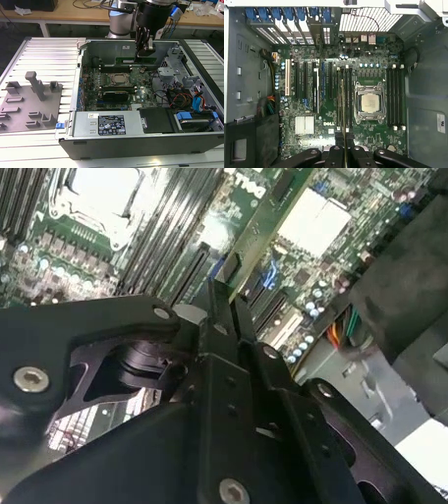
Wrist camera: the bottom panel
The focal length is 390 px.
the surface at (409, 339) observed depth: 248 millimeters
distance from camera to the surface at (48, 299): 355 millimeters
deeper of the surface at (249, 440) and the surface at (366, 200): The surface at (366, 200)
nearer to lens (the surface at (417, 448) / the surface at (353, 453)): The surface at (353, 453)
